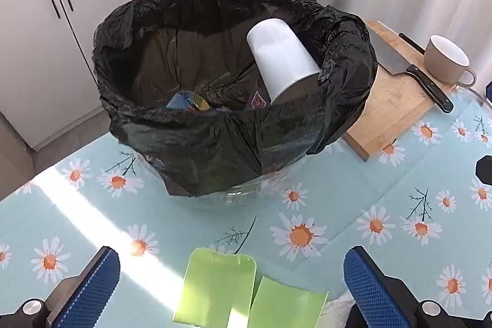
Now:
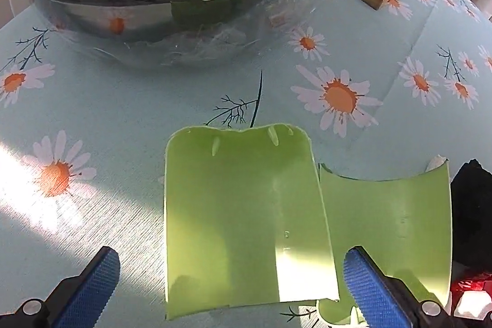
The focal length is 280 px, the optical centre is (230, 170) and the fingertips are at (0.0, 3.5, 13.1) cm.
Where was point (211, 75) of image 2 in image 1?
[227, 213]
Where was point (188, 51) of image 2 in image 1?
[214, 204]
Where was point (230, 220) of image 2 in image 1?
[214, 290]
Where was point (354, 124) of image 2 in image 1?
[303, 254]
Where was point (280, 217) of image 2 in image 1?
[235, 296]
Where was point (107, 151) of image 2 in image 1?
[167, 243]
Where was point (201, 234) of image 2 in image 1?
[199, 293]
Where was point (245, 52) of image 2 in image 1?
[250, 202]
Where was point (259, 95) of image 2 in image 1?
[249, 230]
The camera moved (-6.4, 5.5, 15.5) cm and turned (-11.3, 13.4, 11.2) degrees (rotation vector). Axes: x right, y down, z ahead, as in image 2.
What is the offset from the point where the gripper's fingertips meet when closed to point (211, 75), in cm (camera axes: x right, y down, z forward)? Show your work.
Same point in image 1: (227, 213)
Lens distortion: small
Corrected for the turn = (227, 213) rotated by (11.3, -13.4, -11.2) degrees = (164, 164)
Disparity in y = 164 - 75 = 89 px
Pixels from centre = 164 - 170 = -6 px
Depth = (focal length × move down - pixels from centre × move ahead) / disparity = (280 × 5.5 - (-6) × 15.5) / 89 = (1540 - (-93)) / 89 = 1633 / 89 = 18.3 cm
Right of the camera ≈ -1.3 cm
Down from the camera ≈ -6.5 cm
From the fingertips = (right, down, depth) - fingertips = (-1.3, -6.5, 18.3) - (0.0, 3.5, 13.1) = (-1.3, -10.0, 5.2) cm
Would the fingertips close on that exact spot? no
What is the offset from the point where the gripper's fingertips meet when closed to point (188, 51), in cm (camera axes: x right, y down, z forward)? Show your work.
Same point in image 1: (214, 204)
Lens distortion: small
Corrected for the turn = (214, 204) rotated by (11.3, -13.4, -11.2) degrees = (148, 158)
Disparity in y = 158 - 51 = 107 px
Pixels from centre = 158 - 170 = -12 px
Depth = (focal length × move down - pixels from centre × move ahead) / disparity = (280 × 5.5 - (-12) × 15.5) / 107 = (1540 - (-186)) / 107 = 1726 / 107 = 16.1 cm
Right of the camera ≈ -2.6 cm
Down from the camera ≈ -7.4 cm
From the fingertips = (right, down, depth) - fingertips = (-2.6, -7.4, 16.1) - (0.0, 3.5, 13.1) = (-2.6, -10.9, 3.0) cm
Would the fingertips close on that exact spot? no
